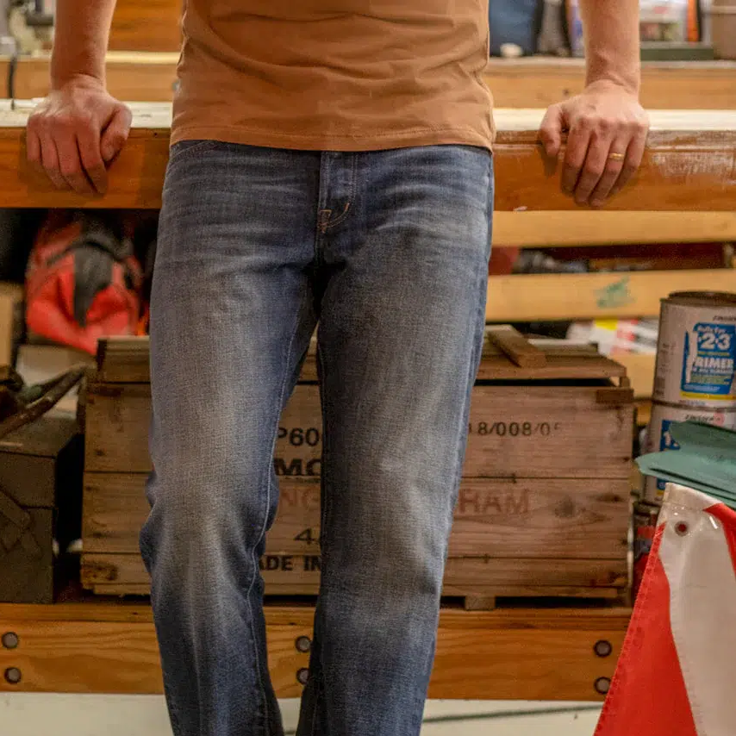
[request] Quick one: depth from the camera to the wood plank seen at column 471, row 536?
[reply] 2.42 metres
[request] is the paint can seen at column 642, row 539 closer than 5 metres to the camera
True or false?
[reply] True
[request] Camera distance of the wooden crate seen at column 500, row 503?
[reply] 2.42 metres
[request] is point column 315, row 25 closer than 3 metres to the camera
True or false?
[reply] True
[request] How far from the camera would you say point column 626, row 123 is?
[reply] 2.18 metres
